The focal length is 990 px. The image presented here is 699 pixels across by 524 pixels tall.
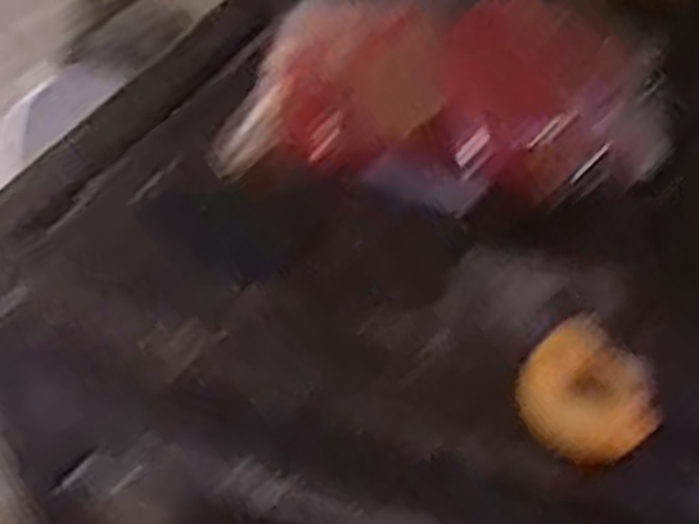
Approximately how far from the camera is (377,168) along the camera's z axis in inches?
23.49

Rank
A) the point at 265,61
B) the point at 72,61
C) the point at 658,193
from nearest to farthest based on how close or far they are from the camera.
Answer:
the point at 658,193
the point at 265,61
the point at 72,61

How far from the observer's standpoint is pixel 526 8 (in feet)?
2.01

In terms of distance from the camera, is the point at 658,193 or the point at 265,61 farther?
the point at 265,61

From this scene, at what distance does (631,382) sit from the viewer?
49.7 centimetres

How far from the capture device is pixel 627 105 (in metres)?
0.59

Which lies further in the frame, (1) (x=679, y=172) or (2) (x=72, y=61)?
(2) (x=72, y=61)

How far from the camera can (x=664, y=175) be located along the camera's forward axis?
0.58 metres

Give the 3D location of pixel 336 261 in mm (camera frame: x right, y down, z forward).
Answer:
(-7, 0, 612)

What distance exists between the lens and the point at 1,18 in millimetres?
1397

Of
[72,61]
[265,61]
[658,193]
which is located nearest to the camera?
[658,193]

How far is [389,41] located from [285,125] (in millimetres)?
81

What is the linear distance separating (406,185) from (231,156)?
10.9 centimetres

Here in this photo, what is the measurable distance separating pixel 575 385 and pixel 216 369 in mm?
230

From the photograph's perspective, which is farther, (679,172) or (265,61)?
(265,61)

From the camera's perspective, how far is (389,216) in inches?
23.77

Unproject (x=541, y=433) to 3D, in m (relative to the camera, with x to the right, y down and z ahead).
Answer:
(0.097, 0.087, 0.488)

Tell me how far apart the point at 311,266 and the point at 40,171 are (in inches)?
7.23

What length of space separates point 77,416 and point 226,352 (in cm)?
9.6

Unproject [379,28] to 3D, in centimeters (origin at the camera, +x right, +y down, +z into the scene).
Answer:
(2.0, -14.3, 61.9)

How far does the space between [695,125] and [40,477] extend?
44.9 cm

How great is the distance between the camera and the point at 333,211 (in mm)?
608

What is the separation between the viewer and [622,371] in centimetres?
50.1
